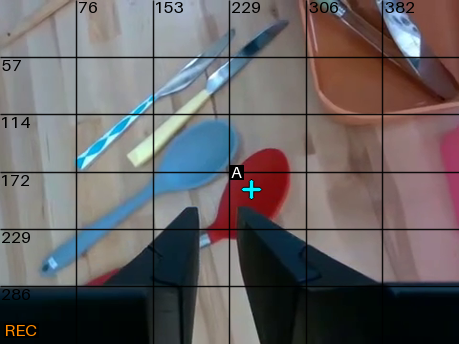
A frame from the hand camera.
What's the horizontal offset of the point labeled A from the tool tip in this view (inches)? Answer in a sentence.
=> The left/right displacement of the point labeled A relative to the tool tip is 1.6 inches to the right.
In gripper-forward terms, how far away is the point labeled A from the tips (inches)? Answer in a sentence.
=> The point labeled A lies ahead of the gripper tips, along the gripper axis, by 6.4 inches.
